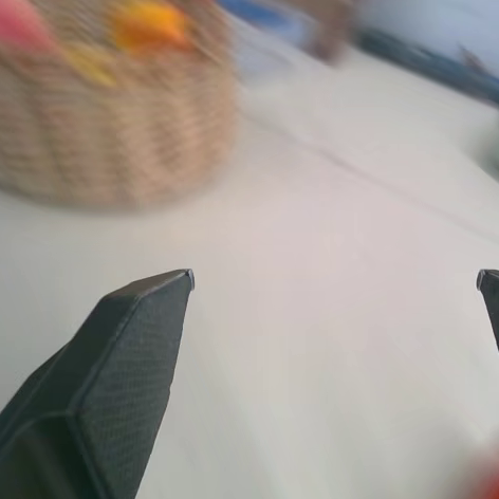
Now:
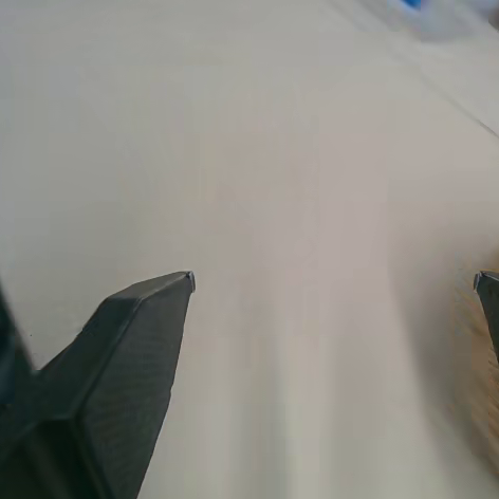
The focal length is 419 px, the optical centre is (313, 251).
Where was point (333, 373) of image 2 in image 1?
[237, 436]
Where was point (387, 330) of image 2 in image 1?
[281, 368]
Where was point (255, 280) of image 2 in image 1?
hidden
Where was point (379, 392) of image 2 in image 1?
[290, 436]
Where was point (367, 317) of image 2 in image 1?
[257, 362]
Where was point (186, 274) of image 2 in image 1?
on the gripper
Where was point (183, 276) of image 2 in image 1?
on the gripper
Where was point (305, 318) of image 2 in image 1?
[190, 388]
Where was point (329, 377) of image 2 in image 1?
[233, 443]
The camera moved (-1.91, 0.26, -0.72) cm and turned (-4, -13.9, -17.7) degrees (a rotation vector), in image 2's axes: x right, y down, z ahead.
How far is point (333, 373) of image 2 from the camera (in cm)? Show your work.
Same point in image 1: (237, 436)
Lens distortion: small
Without the rotation = (237, 436) rotated by (4, 13.9, 17.7) degrees = (293, 383)
Shift in x = 293 − 333 = -40 px
Pixels from centre = 293 − 313 = -20 px
Depth = (focal length × move right − pixels from centre × move ahead) / shift = (419 × (-1.91) − (-20) × (-0.72)) / (-40) = (-800.29 − 14.4) / (-40) = -814.69 / (-40) = 20.4 cm
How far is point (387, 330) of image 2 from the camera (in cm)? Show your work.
Same point in image 1: (281, 368)
Lens distortion: small
Without the rotation = (281, 368) rotated by (4, 13.9, 17.7) degrees = (352, 338)
Shift in x = 352 − 387 = -35 px
Pixels from centre = 352 − 313 = 39 px
Depth = (focal length × move right − pixels from centre × move ahead) / shift = (419 × (-1.91) − 39 × (-0.72)) / (-35) = (-800.29 − (-28.08)) / (-35) = -772.21 / (-35) = 22.1 cm
